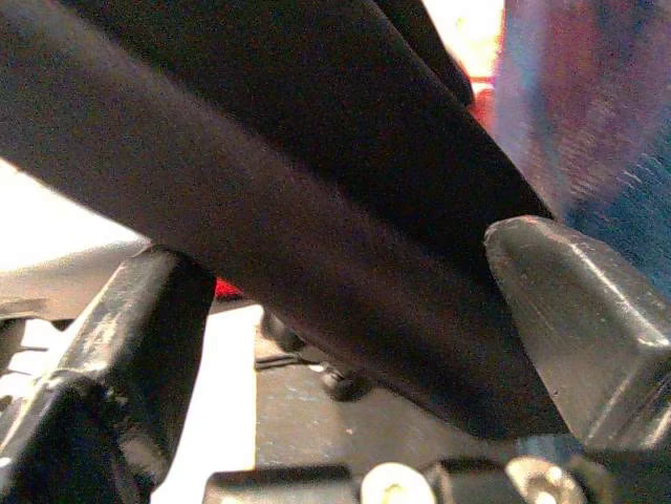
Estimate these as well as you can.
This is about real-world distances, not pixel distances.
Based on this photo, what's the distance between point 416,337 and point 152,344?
They're about 64mm apart.
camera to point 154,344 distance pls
Roughly 63mm.
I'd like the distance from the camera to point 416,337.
Its depth is about 105mm.
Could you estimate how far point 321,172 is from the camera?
89mm, roughly.
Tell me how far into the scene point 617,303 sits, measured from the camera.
Looks like 62mm.
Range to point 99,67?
Point 99,67 sits about 69mm away.
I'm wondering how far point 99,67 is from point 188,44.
Estimated: 15mm.
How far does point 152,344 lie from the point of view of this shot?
Approximately 63mm.
